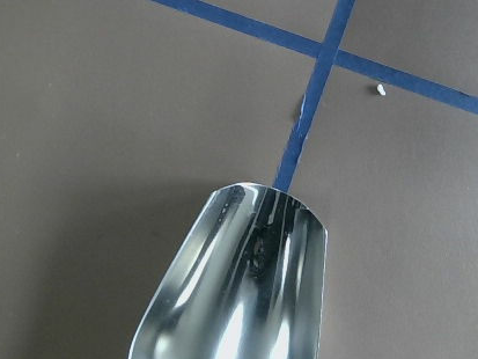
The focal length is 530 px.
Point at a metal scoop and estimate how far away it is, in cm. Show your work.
Pixel: (222, 356)
Opposite edges: (151, 301), (321, 313)
Size in pixels = sqrt((321 - 151)^2 + (313 - 301)^2) = 170 px
True size ≈ 9.6 cm
Distance from the camera = focal length * true size / size in pixels = 530 * 9.6 / 170 = 29.9 cm
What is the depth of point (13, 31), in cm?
32.7
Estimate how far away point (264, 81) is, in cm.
32.9
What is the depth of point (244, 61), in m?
0.33
